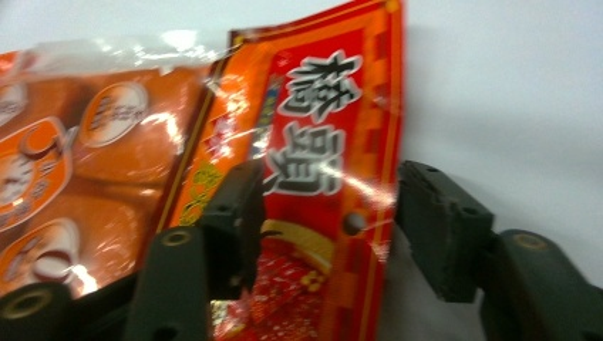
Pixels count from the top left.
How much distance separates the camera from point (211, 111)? Approx. 0.138 m
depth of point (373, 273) Approx. 0.093 m
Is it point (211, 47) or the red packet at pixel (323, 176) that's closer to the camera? The red packet at pixel (323, 176)
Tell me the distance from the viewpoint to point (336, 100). Approx. 0.124 m
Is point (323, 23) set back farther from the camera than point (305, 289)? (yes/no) Yes
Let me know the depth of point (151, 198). Approx. 0.126 m
